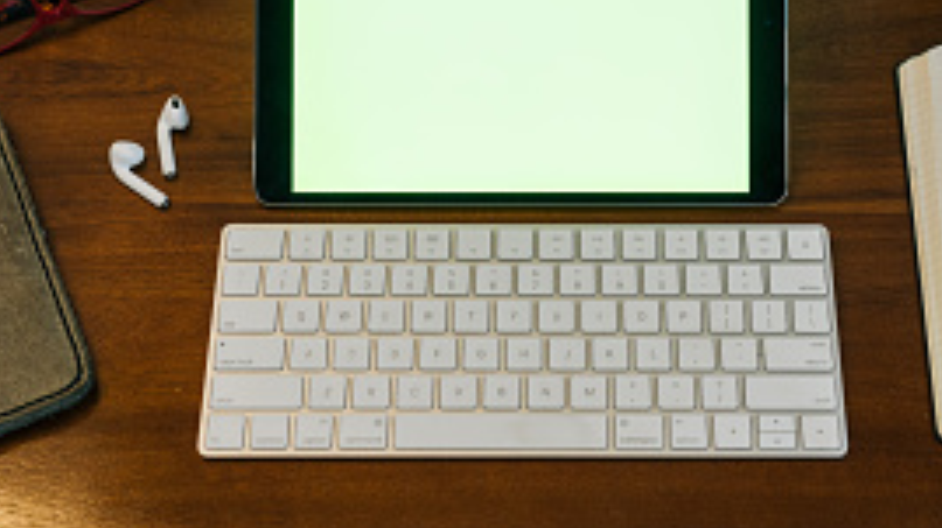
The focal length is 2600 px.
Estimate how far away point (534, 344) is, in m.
1.18
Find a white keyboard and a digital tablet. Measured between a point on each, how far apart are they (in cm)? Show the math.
White keyboard: pixel (523, 344), depth ≈ 118.2 cm
Digital tablet: pixel (516, 22), depth ≈ 123.0 cm
Offset in the image plane ≈ 14.6 cm
Depth offset = 123.0 - 118.2 = 4.8 cm
Straight-line distance = sqrt(offset in the image plane^2 + depth offset^2) = sqrt(14.6^2 + 4.8^2) = 15.4 cm
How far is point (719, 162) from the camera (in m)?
1.22
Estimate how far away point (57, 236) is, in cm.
121.4
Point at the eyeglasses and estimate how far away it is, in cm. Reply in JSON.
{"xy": [47, 1], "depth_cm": 128.2}
